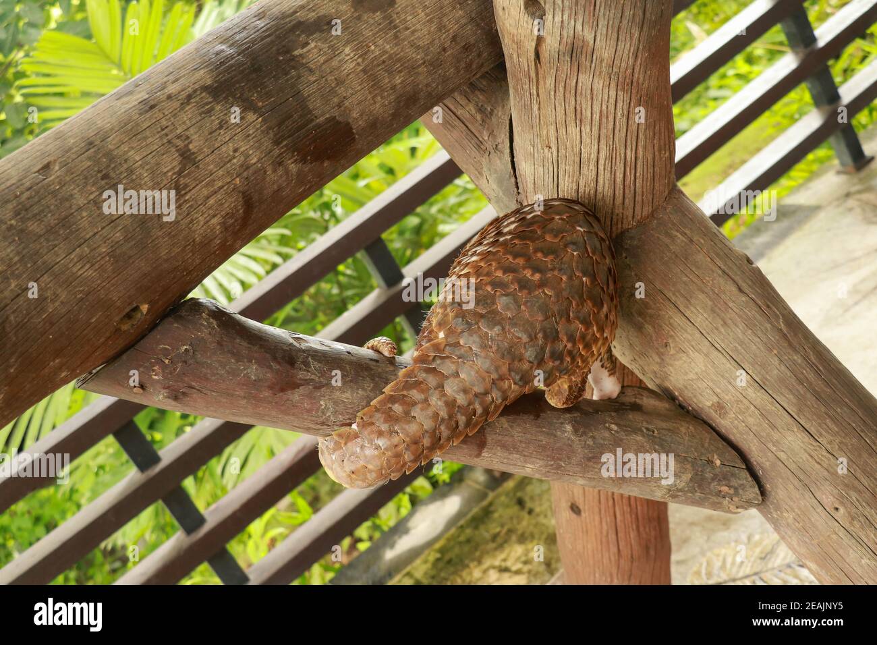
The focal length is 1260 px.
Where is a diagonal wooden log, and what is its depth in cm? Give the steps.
Location: (353, 378)
Edges: (84, 378), (747, 473)
Apparent span = sqrt((747 - 84)^2 + (473 - 378)^2) = 670 px
Actual span: about 80.0 cm
Distance from the camera = focal length * actual span / apparent span = 1260 * 80.0 / 670 = 150.4 cm
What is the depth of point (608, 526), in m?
2.09
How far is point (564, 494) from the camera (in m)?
2.11
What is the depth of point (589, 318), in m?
1.45
